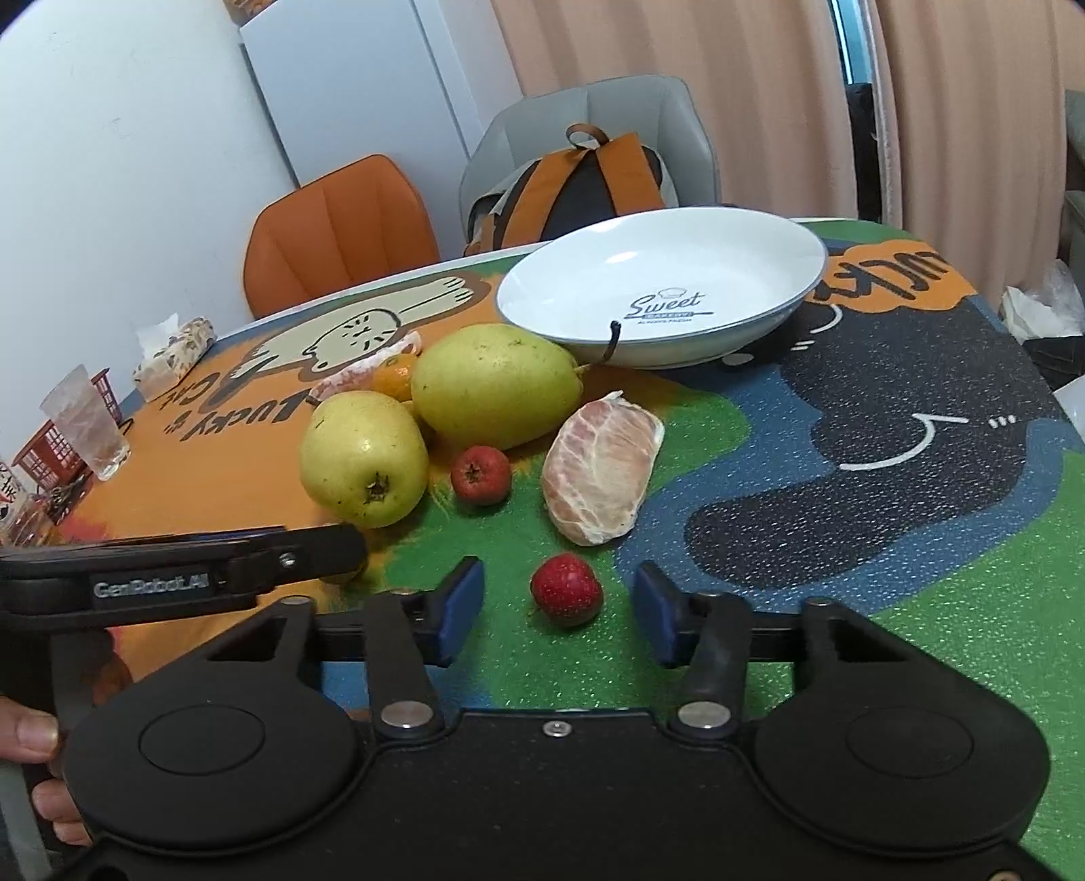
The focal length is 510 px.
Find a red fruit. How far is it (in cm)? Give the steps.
Position in the image: (567, 588)
Edge pixels: (548, 560), (585, 622)
Span in the image = √((585 - 548)² + (622 - 560)²) = 72 px
Actual span ≈ 2.4 cm
Distance = focal length × actual span / span in the image = 510 × 2.4 / 72 = 17.0 cm
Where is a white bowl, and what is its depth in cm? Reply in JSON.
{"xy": [695, 282], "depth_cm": 32.1}
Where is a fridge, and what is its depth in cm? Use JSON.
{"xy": [408, 80], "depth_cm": 87.2}
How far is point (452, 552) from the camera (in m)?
0.208
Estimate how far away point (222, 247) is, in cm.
90.8
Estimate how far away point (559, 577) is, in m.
0.159
